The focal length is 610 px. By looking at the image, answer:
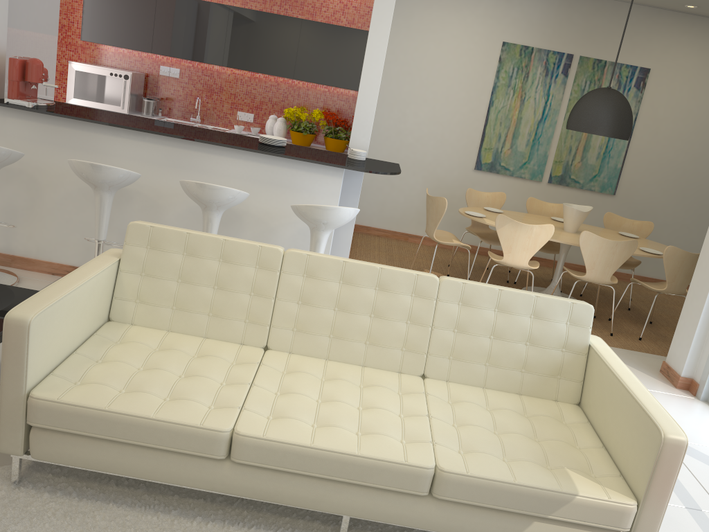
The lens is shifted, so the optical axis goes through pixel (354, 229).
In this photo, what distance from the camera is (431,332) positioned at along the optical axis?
9.89 feet

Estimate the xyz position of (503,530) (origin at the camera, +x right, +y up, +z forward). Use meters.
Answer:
(0.57, -1.15, 2.35)

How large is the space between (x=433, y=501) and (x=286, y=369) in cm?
90

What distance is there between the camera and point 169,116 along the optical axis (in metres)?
7.40

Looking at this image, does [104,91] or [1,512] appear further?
[104,91]

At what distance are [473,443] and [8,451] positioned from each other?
183 centimetres

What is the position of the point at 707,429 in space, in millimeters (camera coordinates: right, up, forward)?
(2320, -1310, 4031)

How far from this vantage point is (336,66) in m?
6.86

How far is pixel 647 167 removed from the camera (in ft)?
24.1

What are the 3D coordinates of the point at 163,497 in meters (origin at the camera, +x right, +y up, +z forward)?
(-0.78, -1.10, 2.52)

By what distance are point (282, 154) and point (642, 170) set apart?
5.02 m

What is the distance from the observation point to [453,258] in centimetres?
726

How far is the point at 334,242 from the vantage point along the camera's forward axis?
5113 mm

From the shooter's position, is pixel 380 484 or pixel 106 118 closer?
pixel 380 484

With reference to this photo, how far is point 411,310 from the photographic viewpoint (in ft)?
9.91

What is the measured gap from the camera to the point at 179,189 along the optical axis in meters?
4.41

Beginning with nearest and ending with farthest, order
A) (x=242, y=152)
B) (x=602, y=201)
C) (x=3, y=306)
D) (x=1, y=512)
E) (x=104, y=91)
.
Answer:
(x=1, y=512) < (x=3, y=306) < (x=242, y=152) < (x=104, y=91) < (x=602, y=201)

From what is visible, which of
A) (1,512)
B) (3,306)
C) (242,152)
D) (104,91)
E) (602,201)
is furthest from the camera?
(602,201)

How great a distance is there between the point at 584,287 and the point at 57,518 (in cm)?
603

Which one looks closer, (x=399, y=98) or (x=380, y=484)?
(x=380, y=484)

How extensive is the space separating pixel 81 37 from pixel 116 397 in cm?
572

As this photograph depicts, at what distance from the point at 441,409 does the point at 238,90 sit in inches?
216

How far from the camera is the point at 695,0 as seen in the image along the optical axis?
628 centimetres
